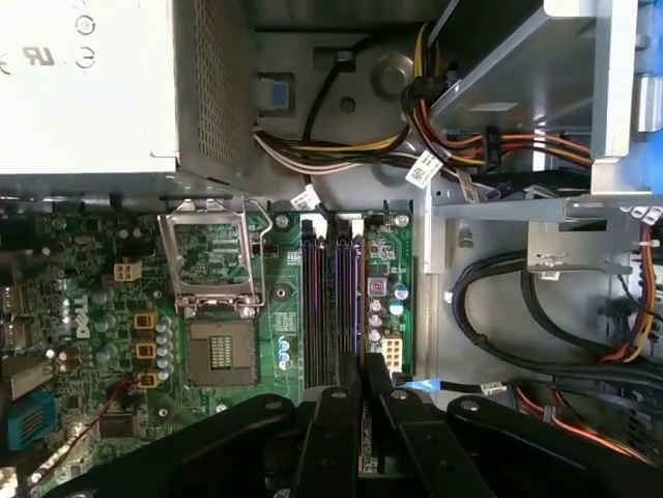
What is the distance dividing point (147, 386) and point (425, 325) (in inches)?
6.92

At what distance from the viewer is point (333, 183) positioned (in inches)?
9.91

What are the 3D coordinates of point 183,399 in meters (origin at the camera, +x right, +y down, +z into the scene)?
(-0.092, 0.091, 0.253)

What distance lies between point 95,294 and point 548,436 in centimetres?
24.4

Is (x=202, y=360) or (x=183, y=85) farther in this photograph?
(x=202, y=360)

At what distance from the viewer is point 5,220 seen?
0.715 ft

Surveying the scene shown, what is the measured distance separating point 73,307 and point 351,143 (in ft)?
0.64

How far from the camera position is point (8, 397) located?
0.22m

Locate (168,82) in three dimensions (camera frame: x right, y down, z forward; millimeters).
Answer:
(-40, -42, 100)

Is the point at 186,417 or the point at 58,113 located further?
the point at 186,417

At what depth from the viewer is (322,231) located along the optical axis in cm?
23.3

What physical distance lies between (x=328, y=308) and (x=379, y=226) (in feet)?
0.19

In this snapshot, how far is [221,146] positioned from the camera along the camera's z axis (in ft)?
0.48

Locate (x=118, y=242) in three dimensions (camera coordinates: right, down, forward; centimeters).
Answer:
(-12.7, -0.7, 24.2)

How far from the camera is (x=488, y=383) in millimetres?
275

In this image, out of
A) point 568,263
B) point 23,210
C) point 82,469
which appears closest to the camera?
point 568,263

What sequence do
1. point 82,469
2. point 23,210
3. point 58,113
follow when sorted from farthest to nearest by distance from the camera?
point 82,469 > point 23,210 > point 58,113

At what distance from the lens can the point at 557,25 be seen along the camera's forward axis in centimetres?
10.5

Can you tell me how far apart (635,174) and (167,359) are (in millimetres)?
243

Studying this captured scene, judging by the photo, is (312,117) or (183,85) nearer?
(183,85)

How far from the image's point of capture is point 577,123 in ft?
0.74

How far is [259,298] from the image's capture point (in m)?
0.25

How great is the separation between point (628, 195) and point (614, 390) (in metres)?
0.20
